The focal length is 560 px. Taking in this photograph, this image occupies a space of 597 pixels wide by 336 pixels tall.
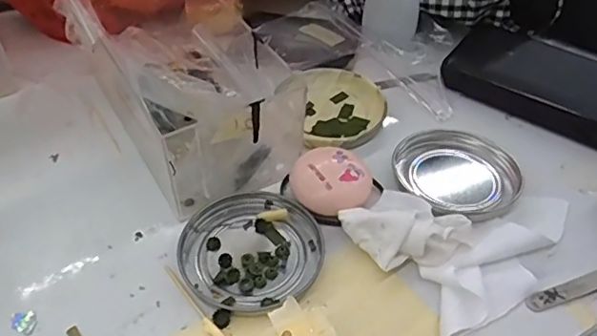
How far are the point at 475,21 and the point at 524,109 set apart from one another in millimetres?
90

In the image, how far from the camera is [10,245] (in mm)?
322

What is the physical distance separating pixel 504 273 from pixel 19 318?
0.260 m

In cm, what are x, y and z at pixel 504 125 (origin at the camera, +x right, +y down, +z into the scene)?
(14.8, -3.0, 40.4)

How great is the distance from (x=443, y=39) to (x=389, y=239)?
22.8cm

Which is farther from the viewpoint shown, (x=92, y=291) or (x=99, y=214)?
(x=99, y=214)

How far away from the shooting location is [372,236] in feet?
1.023

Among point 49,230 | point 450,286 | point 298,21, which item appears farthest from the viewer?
point 298,21

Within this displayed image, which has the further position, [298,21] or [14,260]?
[298,21]

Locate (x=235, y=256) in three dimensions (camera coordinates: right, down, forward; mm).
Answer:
(-36, 50, 316)

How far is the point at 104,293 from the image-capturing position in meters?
0.302

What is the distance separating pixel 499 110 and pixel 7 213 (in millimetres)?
338

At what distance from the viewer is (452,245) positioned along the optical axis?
0.310 meters

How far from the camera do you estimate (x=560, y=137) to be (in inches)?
15.56

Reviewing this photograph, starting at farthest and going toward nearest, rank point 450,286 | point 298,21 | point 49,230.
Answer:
point 298,21 → point 49,230 → point 450,286

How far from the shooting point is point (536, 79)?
15.47 inches

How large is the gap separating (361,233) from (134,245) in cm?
13.0

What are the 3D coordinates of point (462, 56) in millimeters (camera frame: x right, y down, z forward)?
(122, -83, 421)

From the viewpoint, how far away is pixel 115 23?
0.474 meters

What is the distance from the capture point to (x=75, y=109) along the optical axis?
405mm

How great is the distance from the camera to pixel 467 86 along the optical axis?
417mm

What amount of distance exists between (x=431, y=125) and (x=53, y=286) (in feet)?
0.870

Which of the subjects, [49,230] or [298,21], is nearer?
[49,230]
